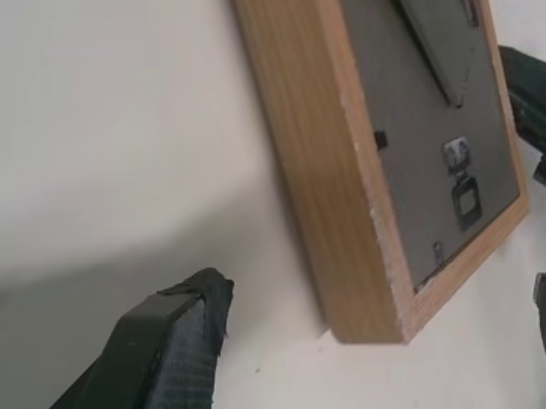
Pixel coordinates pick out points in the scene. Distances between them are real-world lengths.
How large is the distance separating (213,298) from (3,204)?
36 mm

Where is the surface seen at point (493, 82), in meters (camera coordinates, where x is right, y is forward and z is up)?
(0.083, 0.220, 0.046)

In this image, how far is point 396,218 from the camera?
146 millimetres

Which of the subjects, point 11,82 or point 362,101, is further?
point 362,101

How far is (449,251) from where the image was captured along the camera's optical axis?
0.554 ft

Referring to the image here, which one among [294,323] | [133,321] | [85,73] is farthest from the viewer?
[294,323]

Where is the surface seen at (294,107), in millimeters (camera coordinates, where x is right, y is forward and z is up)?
(5, 142, 23)

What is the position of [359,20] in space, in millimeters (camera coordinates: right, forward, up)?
(21, 146, 44)

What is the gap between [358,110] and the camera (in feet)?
0.46

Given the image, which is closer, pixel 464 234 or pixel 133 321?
pixel 133 321

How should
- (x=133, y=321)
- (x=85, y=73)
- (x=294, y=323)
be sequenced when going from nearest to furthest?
(x=133, y=321) < (x=85, y=73) < (x=294, y=323)

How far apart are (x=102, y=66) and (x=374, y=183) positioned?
0.06 meters

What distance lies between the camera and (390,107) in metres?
0.15

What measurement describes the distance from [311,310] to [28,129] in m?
0.08

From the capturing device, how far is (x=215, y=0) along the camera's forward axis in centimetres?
14.1

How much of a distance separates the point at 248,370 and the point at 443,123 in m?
0.10

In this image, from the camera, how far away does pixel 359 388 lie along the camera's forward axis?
0.547ft

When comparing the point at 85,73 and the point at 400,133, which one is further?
the point at 400,133

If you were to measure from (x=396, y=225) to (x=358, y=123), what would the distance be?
0.089 ft

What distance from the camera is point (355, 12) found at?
14.5 cm

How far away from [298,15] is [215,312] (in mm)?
71

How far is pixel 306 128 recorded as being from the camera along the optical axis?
0.463 feet

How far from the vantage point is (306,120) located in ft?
0.46
